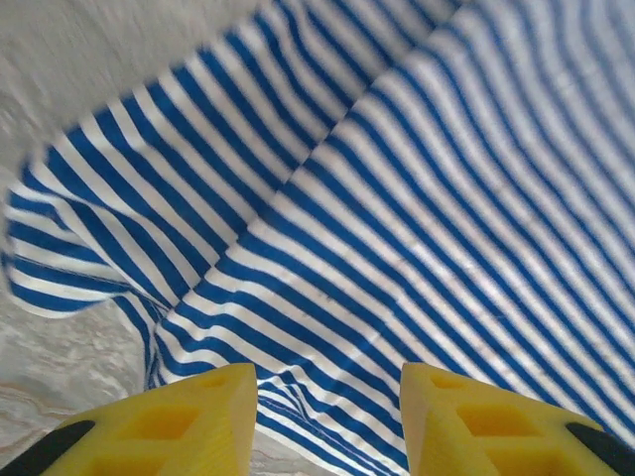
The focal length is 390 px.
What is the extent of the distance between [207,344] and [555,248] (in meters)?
0.141

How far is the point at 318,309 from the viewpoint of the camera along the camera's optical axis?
15.1 cm

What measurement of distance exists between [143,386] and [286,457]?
2.69 inches

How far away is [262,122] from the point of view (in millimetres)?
131

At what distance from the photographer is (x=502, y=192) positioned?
0.145 meters

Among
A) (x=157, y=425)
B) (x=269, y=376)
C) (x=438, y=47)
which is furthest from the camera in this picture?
(x=269, y=376)

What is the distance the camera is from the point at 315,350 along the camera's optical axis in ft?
0.512

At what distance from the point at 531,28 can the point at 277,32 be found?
8.6cm

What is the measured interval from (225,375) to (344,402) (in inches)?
3.77

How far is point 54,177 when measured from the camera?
0.425 ft

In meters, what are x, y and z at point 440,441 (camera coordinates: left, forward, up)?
(-0.019, 0.063, -0.033)

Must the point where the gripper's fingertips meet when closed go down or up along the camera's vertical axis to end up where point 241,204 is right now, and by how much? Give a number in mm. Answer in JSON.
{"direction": "up", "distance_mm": 47}

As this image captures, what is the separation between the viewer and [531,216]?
148 millimetres

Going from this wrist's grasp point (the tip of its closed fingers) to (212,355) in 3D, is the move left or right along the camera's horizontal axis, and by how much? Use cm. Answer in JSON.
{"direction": "left", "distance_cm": 4.3}

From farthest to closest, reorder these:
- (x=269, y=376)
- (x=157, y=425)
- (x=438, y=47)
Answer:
(x=269, y=376), (x=438, y=47), (x=157, y=425)

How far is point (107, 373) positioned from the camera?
15.1cm

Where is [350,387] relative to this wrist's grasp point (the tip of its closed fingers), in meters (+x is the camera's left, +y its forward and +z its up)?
(-0.011, 0.069, -0.027)

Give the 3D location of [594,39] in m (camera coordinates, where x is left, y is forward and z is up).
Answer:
(-0.094, 0.133, 0.069)

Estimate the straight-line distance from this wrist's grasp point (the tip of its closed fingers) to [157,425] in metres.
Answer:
0.038

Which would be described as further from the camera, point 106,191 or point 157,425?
point 106,191

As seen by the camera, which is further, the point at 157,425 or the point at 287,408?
the point at 287,408

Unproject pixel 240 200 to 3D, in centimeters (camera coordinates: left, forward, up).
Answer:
(2.9, 13.8, 1.3)

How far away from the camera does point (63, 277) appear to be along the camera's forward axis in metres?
0.131

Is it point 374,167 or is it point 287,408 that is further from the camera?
point 287,408

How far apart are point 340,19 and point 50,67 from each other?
93 mm

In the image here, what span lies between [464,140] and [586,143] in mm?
47

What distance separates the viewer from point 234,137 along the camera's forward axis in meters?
0.132
